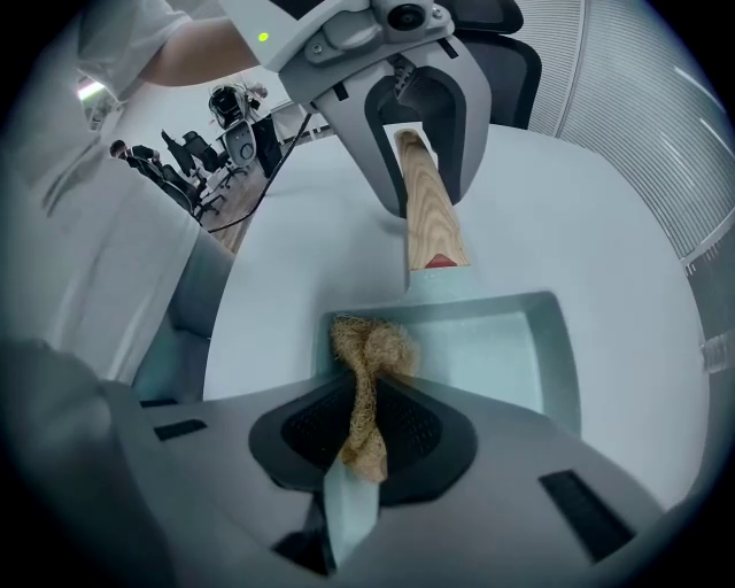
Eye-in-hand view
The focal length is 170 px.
Would you say point x=445, y=410 is behind the pan @ x=495, y=343, depth-wise, from the camera's view? Return a boolean. False
Between the scrubber @ x=372, y=343 and point x=302, y=148, which is further from where the shot was taken? I'd go with point x=302, y=148.
Which of these is closer to the viewer: point x=420, y=418 or point x=355, y=322? That's point x=420, y=418.
Is point x=232, y=354 or point x=425, y=219 the nearer one? Point x=425, y=219 is in front.
Work out how far point x=368, y=371 is from the camera's viewpoint. 10.5 cm or so.
What is the true 3D distance from point x=420, y=418 to the pan @ x=495, y=343? That's roughly 7.6 cm.
